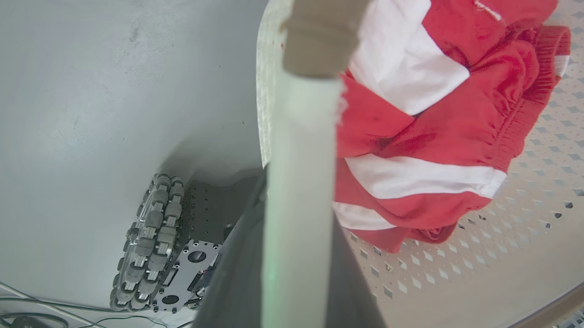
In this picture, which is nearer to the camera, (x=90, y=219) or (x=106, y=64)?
(x=106, y=64)

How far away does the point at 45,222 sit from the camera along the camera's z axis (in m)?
0.478

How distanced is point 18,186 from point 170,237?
311 millimetres

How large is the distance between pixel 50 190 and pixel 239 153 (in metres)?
0.335

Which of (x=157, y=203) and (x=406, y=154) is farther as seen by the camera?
(x=157, y=203)

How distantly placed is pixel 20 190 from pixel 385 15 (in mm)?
612

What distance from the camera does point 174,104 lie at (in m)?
0.414

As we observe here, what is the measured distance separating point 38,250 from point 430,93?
72.8 cm

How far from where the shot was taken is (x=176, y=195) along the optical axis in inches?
16.54

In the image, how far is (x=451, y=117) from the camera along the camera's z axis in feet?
0.584

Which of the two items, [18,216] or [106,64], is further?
[18,216]

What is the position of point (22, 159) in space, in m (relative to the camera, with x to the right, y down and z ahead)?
(-0.432, -0.007, 0.398)

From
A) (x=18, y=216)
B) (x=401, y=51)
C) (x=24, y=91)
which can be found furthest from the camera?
(x=18, y=216)

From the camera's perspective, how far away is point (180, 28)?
14.17 inches

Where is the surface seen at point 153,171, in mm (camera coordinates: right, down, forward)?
(-248, 12, 465)

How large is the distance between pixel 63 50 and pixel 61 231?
362 millimetres

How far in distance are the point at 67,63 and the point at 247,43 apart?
252 millimetres

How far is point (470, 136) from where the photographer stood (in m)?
0.178

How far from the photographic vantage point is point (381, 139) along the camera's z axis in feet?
0.654

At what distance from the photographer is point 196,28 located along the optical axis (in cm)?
36.6

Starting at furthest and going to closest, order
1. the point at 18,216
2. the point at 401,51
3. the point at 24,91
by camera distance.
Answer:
the point at 18,216 > the point at 24,91 > the point at 401,51

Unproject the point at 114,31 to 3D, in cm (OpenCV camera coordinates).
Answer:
(-24.3, -18.2, 33.7)

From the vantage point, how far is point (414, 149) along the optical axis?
0.186 meters
